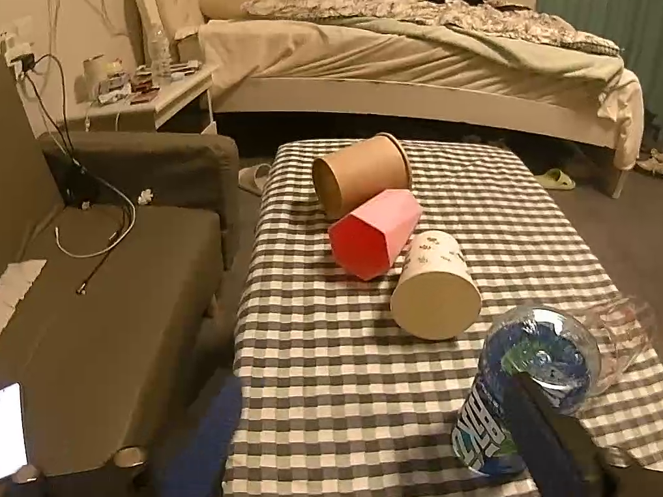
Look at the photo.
[request] Rotate this image 180 degrees: would the brown paper cup at column 362, row 174 then appear higher than the white printed cup at column 436, row 285?
[reply] no
[request] If this photo were cropped to just its left half, would most of the white printed cup at column 436, row 285 survive the crop?
[reply] no
